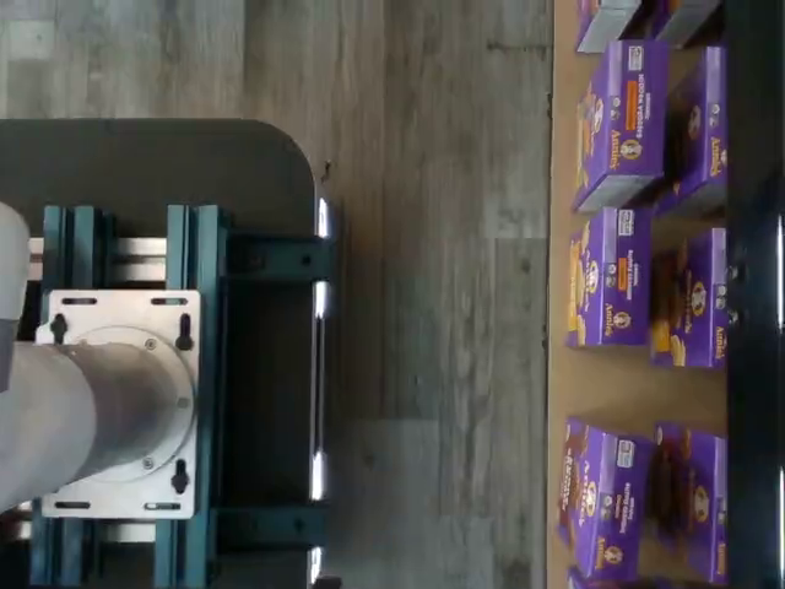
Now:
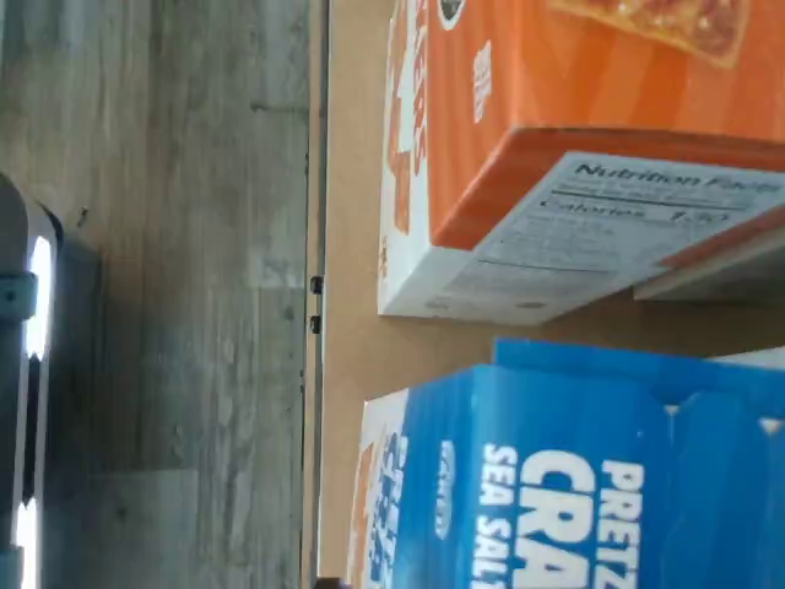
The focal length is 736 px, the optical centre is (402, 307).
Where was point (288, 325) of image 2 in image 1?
[525, 277]
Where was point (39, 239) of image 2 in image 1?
[321, 203]
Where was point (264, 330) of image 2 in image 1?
[501, 283]
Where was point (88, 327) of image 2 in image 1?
[334, 279]
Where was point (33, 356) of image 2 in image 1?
[318, 315]
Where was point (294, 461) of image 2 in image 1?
[533, 417]
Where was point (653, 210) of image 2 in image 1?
out of view
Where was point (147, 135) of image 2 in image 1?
[384, 85]
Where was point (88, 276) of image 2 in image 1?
[333, 229]
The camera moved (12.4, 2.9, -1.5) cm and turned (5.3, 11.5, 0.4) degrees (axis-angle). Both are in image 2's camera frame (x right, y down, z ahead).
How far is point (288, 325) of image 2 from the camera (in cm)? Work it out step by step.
Match in image 1: (525, 277)
Lens distortion: small
Without the rotation = (525, 277) rotated by (-5.3, -11.5, -0.4) degrees = (376, 345)
Parallax in x = 376 - 288 = 88 px
Pixels from centre = 376 - 402 = -26 px
Depth = (focal length * move right - pixels from centre * move ahead) / parallax = (736 * 12.4 - (-26) * (-1.5)) / 88 = (9126.4 - 39) / 88 = 9087.4 / 88 = 103.3 cm
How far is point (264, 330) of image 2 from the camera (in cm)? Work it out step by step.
Match in image 1: (501, 283)
Lens distortion: small
Without the rotation = (501, 283) rotated by (-5.3, -11.5, -0.4) degrees = (353, 351)
Parallax in x = 353 - 264 = 89 px
Pixels from centre = 353 - 402 = -49 px
Depth = (focal length * move right - pixels from centre * move ahead) / parallax = (736 * 12.4 - (-49) * (-1.5)) / 89 = (9126.4 - 73.5) / 89 = 9052.9 / 89 = 101.7 cm
